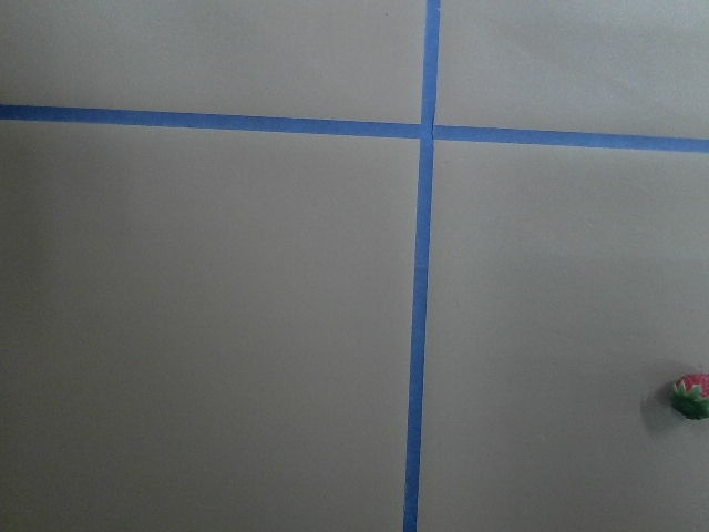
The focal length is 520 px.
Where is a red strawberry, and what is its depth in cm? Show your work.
Position in the image: (690, 390)
Edge pixels: (690, 375), (690, 418)
Size in the image = 418 - 375 = 43 px
Real size ≈ 2.9 cm
Distance from the camera = focal length × real size / size in the image = 520 × 2.9 / 43 = 35.1 cm
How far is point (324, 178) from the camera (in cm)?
35.4
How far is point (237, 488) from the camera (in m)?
0.361
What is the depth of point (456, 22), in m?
0.353
